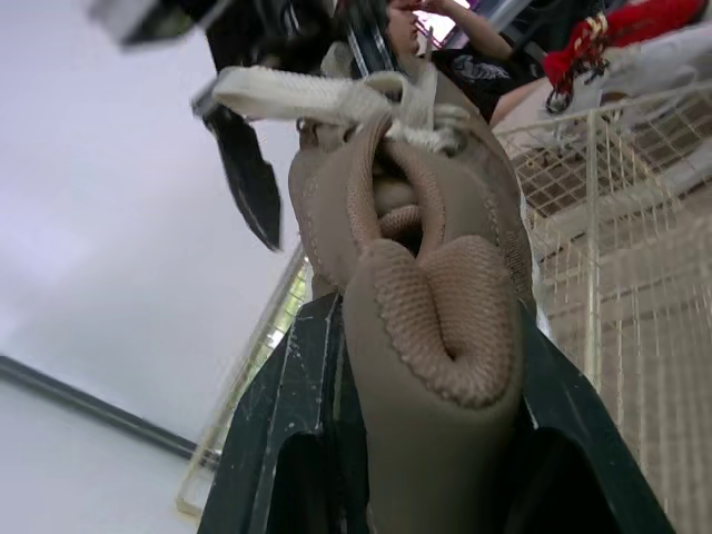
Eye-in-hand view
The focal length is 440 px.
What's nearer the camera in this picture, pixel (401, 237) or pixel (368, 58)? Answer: Pixel (401, 237).
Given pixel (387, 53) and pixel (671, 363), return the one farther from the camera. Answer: Pixel (671, 363).
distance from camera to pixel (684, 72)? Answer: 38.7 cm.
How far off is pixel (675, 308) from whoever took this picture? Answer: 29.6 cm.
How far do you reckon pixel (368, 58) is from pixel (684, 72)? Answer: 39.4 cm.
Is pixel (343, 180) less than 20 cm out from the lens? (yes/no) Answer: Yes.
